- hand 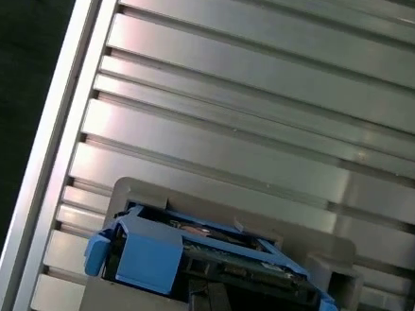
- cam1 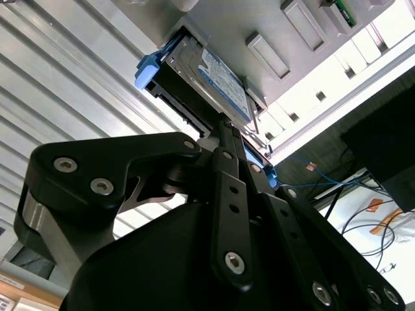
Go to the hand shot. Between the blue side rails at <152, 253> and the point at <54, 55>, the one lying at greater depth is the point at <54, 55>.
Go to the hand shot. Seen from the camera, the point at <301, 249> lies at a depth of 329 millimeters.
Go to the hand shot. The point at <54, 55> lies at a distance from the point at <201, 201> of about 977 millimeters.
